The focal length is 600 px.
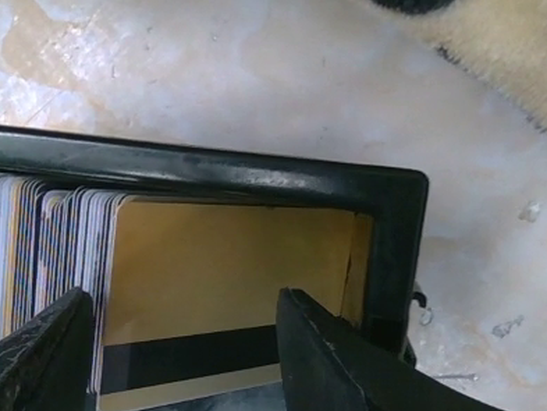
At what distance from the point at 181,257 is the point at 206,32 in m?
0.09

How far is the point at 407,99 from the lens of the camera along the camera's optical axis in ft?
0.66

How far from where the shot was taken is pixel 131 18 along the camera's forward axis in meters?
0.21

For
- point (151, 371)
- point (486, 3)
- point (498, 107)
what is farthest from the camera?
point (498, 107)

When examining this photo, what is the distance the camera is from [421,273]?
8.14 inches

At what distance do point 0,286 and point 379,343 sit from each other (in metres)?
0.10

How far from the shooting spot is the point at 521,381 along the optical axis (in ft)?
0.68

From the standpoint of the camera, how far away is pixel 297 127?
0.676 feet

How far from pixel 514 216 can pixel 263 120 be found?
3.41 inches

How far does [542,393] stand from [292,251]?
100mm

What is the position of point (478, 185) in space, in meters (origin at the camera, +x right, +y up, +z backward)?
(0.065, 0.006, -0.202)

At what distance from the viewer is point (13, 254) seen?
150 millimetres

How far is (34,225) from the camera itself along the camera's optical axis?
0.15m

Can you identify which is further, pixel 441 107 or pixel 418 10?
pixel 441 107

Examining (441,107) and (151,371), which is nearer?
(151,371)

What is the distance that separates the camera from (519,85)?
11.5 centimetres

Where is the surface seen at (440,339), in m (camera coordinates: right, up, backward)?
(0.055, -0.045, -0.208)

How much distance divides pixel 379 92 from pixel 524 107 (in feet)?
0.28

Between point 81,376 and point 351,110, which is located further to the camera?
point 351,110

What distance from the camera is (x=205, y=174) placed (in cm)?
13.3

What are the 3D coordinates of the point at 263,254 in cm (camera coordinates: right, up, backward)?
(-0.3, -1.4, -17.2)

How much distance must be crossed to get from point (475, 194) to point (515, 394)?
6.8cm

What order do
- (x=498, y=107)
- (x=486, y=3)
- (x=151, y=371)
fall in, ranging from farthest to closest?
1. (x=498, y=107)
2. (x=151, y=371)
3. (x=486, y=3)
